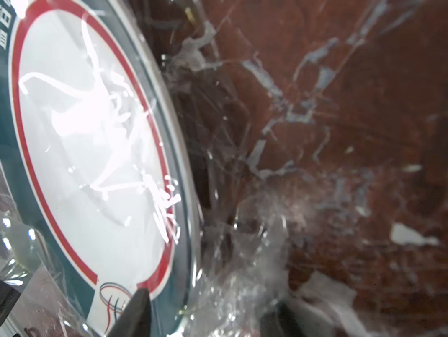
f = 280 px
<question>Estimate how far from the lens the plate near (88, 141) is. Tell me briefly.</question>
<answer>Looks like 5.3 inches.</answer>
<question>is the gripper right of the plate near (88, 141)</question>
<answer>Yes.</answer>
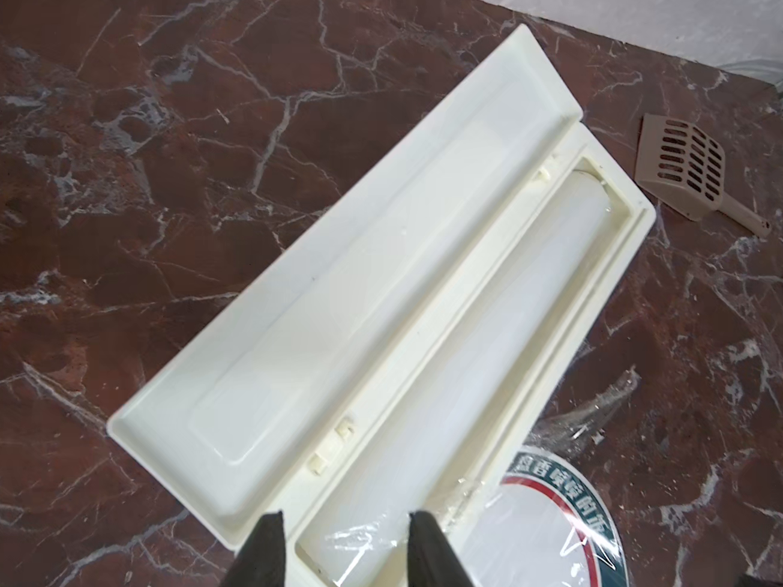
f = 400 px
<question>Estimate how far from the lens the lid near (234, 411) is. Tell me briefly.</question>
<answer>Looks like 7.1 inches.</answer>
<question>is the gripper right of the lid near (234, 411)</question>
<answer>Yes.</answer>
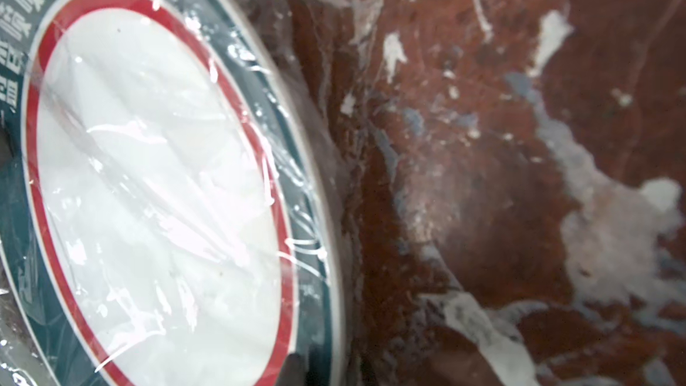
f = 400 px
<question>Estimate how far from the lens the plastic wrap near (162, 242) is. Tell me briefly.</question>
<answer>Looks like 5.1 inches.</answer>
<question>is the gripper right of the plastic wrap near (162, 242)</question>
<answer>Yes.</answer>
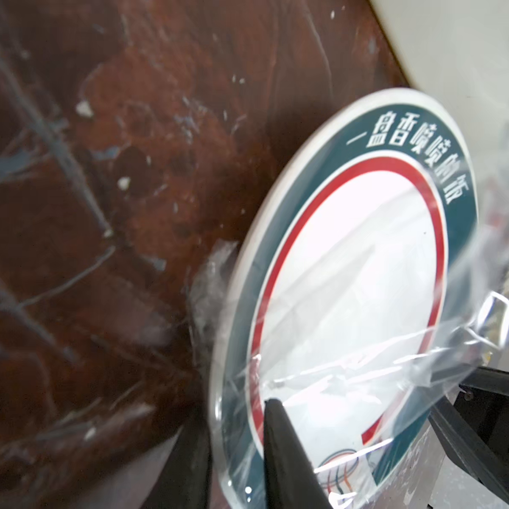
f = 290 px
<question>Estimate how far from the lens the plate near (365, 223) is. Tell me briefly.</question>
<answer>Looks like 4.8 inches.</answer>
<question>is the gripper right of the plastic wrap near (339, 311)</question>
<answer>No.</answer>
